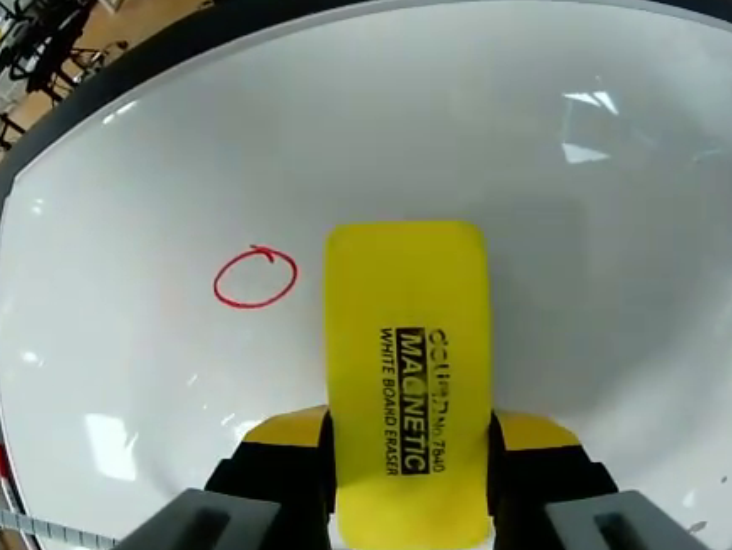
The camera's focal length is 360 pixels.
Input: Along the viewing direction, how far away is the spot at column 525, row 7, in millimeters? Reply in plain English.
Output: The range from the camera to the spot at column 525, row 7 is 150 millimeters.
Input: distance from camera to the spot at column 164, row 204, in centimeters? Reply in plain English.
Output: Looking through the camera, the spot at column 164, row 204 is about 17.1 centimeters away.
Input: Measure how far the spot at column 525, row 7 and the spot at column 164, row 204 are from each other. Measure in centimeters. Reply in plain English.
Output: The direct distance between the spot at column 525, row 7 and the spot at column 164, row 204 works out to 23.6 centimeters.
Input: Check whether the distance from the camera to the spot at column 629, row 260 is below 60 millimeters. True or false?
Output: false
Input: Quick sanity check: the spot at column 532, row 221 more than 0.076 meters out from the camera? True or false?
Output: true
